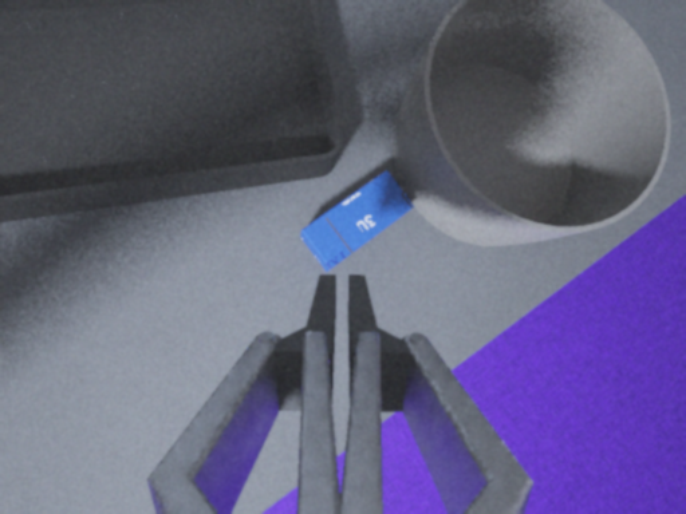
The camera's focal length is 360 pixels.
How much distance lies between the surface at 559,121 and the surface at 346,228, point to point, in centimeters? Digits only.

22.1

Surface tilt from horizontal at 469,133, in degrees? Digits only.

0

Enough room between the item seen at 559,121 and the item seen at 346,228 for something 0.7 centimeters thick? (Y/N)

Y

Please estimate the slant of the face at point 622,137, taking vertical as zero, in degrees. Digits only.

2

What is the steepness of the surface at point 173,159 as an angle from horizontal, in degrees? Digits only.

0

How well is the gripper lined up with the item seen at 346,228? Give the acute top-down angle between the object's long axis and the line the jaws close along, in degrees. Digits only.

38

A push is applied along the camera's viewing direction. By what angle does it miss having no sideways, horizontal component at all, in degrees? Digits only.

11

